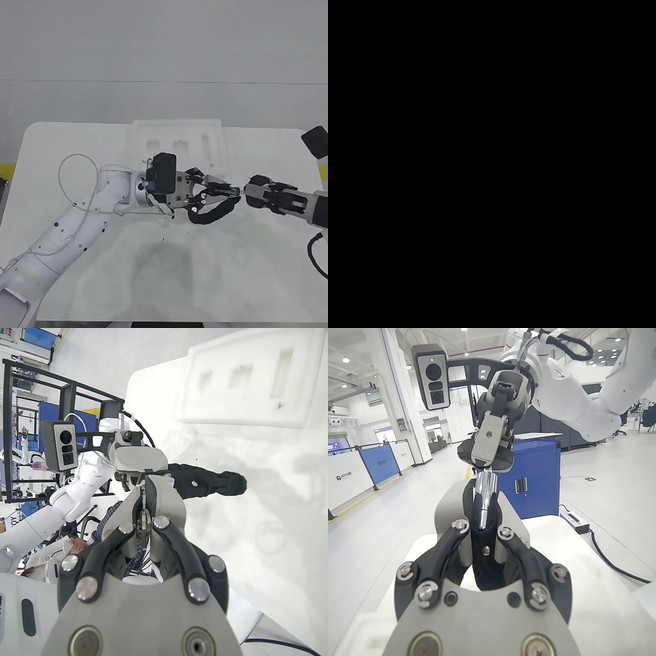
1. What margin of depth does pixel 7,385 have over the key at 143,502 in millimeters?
456 millimeters.
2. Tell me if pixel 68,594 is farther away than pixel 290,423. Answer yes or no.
no
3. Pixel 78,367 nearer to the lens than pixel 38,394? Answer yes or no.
yes
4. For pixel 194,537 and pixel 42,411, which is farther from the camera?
Pixel 42,411 is further away.
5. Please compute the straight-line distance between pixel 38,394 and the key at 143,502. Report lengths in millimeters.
approx 6681 millimeters
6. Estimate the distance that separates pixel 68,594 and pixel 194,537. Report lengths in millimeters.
It's about 457 millimeters.
